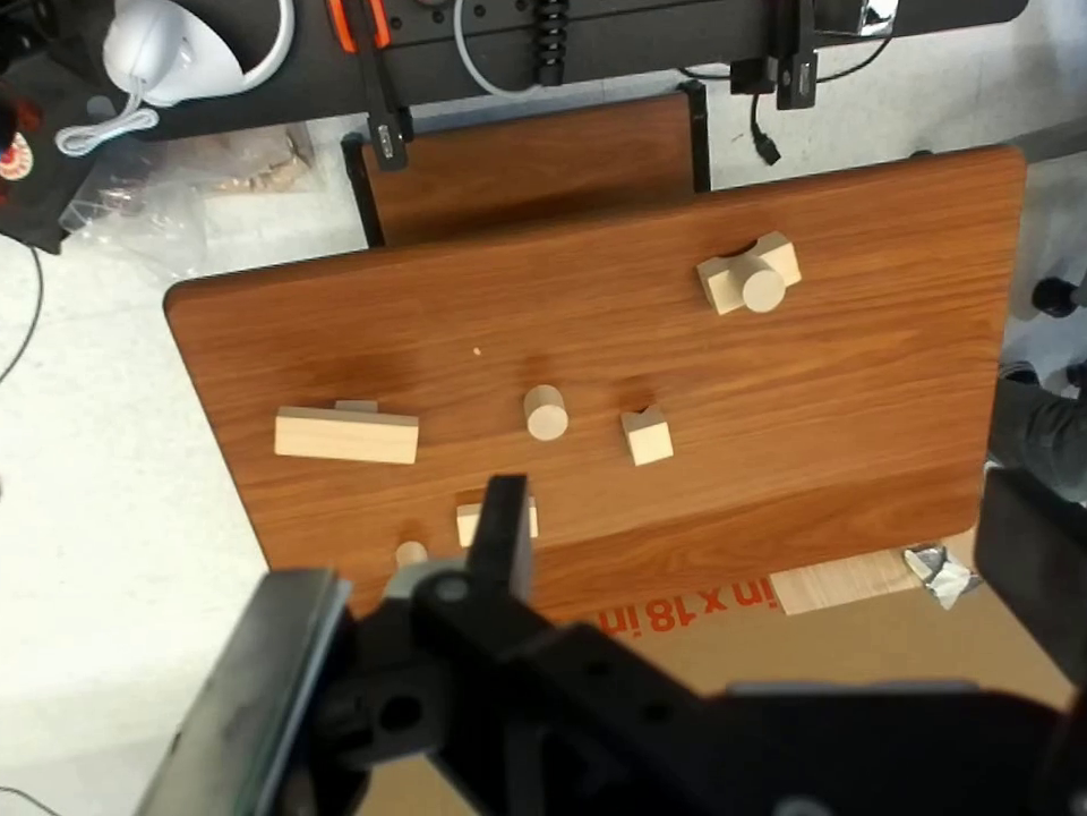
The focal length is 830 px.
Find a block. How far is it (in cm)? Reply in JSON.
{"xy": [317, 432], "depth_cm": 54.9}
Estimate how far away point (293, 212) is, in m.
1.234
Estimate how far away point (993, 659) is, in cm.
71.5
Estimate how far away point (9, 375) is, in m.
1.258
